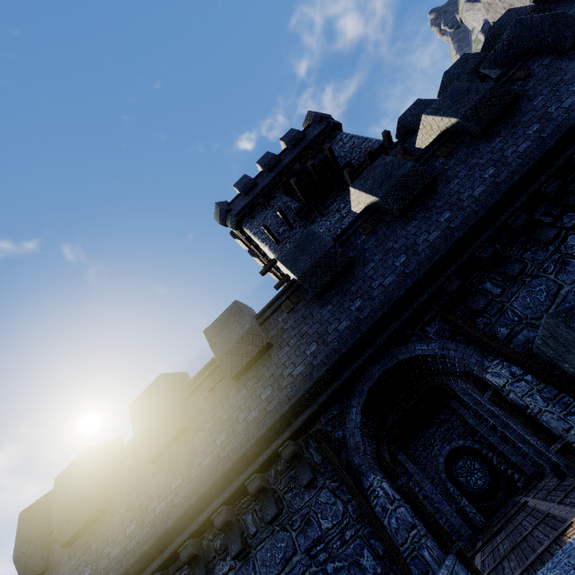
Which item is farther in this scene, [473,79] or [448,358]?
[473,79]

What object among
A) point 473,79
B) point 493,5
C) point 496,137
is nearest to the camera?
point 496,137

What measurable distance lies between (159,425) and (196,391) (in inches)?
46.1

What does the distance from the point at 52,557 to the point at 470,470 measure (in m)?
22.1

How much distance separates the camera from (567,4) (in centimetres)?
1241

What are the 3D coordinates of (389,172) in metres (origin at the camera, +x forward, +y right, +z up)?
(7.82, 2.77, 3.11)

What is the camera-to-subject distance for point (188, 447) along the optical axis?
716 cm

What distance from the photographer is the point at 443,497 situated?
1816cm

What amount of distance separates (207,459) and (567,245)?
8940 millimetres

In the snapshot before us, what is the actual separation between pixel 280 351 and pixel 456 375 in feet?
13.5

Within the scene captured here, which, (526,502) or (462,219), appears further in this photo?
(526,502)

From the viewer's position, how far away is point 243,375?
7434mm

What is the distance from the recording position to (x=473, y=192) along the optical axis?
6.84 metres

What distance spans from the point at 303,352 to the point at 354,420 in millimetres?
1824

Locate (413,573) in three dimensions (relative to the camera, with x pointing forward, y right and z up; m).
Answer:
(4.36, 1.91, -4.34)

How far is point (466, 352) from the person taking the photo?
5578 mm

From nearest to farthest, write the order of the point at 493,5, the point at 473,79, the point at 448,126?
1. the point at 448,126
2. the point at 473,79
3. the point at 493,5

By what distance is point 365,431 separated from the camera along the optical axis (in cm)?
608

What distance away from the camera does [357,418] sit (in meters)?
5.95

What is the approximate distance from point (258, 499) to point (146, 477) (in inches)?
128

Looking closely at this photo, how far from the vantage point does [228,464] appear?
6352mm

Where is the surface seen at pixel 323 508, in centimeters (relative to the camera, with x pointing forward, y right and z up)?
(552, 70, -423)

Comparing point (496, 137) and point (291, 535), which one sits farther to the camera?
point (496, 137)
